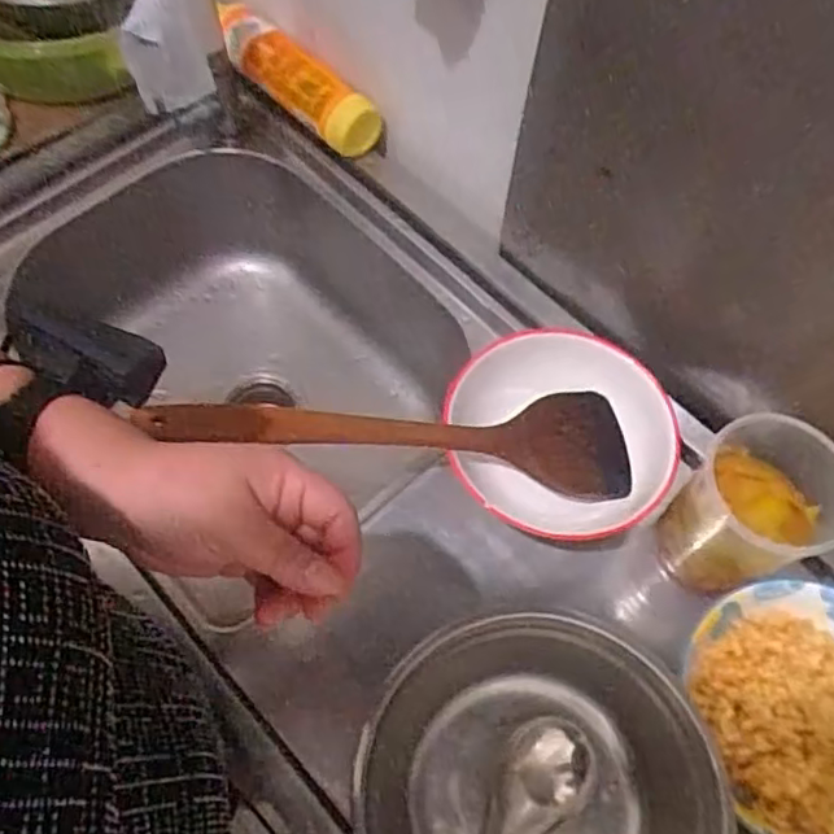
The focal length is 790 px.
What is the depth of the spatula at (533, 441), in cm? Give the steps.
Endpoints: (143, 431), (622, 431)
True span ~ 35.7 cm
Apparent span = 622 - 143 = 479 px
Distance = focal length * true span / apparent span = 790 * 35.7 / 479 = 58.9 cm
